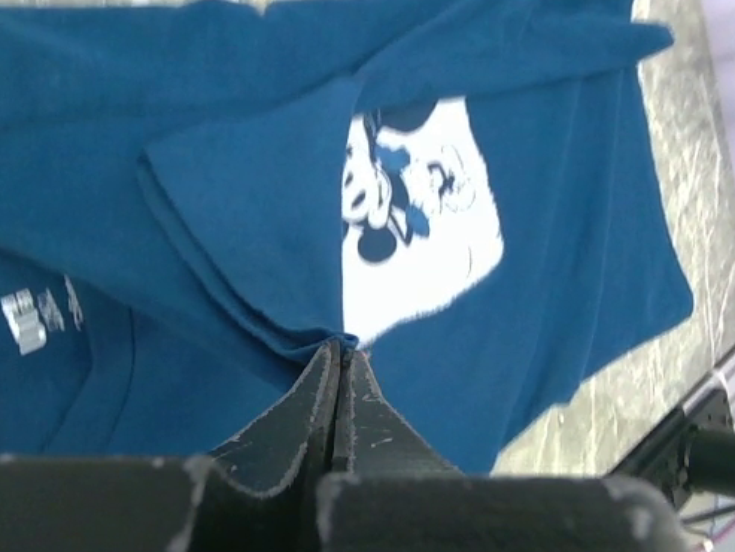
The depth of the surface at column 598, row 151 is 50.6 centimetres.
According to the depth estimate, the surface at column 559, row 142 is 47.7 centimetres from the camera.
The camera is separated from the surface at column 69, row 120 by 25.5 centimetres.
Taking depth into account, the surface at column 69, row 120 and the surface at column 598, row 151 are 41.7 centimetres apart.
